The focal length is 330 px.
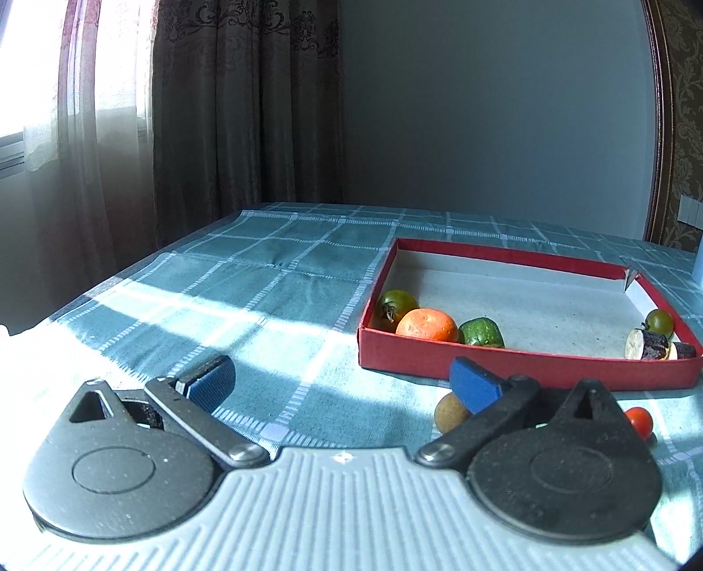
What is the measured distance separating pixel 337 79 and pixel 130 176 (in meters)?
0.93

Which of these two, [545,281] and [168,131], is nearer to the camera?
[545,281]

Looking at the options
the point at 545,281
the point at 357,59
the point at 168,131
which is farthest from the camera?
the point at 357,59

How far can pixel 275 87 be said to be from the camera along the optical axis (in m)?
0.89

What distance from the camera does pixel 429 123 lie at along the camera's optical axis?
1.12 meters

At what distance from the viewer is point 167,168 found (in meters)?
0.74

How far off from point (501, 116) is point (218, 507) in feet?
4.16

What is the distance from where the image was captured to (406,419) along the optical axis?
0.588ft

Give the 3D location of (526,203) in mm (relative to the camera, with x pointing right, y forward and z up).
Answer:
(673, 1050, 279)

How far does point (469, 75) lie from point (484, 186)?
16.97 inches

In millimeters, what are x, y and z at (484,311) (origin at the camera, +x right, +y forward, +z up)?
(132, 285, -30)

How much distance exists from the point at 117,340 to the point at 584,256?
24.59 inches

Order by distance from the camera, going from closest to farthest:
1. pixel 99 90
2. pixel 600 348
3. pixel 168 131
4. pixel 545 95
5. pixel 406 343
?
pixel 406 343 < pixel 600 348 < pixel 99 90 < pixel 168 131 < pixel 545 95

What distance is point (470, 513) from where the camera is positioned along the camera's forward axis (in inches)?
1.60

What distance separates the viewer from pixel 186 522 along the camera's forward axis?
37mm

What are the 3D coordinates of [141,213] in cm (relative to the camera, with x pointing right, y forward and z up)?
(-50.9, 70.4, 16.6)

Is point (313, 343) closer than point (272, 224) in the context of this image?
Yes

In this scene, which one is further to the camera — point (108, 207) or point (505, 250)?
point (108, 207)

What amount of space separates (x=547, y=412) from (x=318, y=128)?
1278 mm

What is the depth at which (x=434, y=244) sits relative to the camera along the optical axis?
1.189 feet

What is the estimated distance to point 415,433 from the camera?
16.9 centimetres

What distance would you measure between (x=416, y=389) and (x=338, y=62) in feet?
4.47

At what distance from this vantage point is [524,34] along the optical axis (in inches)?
31.30
